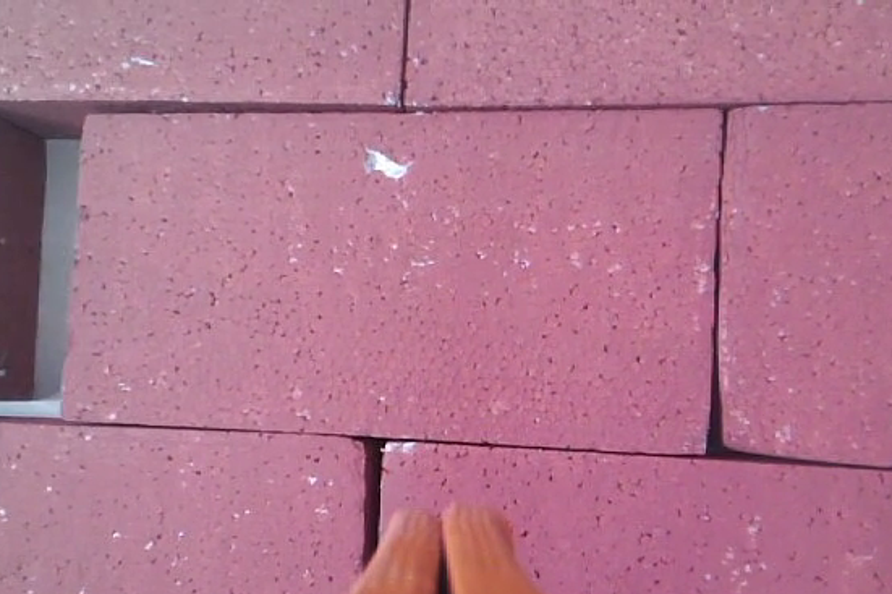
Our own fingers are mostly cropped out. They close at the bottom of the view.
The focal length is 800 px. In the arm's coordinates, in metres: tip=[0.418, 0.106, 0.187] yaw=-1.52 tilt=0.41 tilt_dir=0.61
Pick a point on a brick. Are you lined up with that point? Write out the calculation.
Brick: at (845, 324)
Spot straight below the gripper: (542, 442)
Gap right in the picture ≈ 0.096 m
Gap up in the picture ≈ 0.042 m
Picture right, in the arm's axes = (cos(yaw), sin(yaw)) = (cos(-1.52), sin(-1.52)) = (0.051, -0.999)
Picture up, in the arm's axes = (-sin(yaw), cos(yaw)) = (0.999, 0.051)
Move = gap right * picture right + gap up * picture up = 0.096 * (0.051, -0.999) + 0.042 * (0.999, 0.051) = (0.047, -0.094) m
Goal = tip + move = (0.418, 0.106) + (0.047, -0.094) = (0.465, 0.012) m
Distance to move = sqrt(0.047^2 + (-0.094)^2) = 0.105 m
Lined up (within 0.02 m)? 0.105 >= 0.02, so no
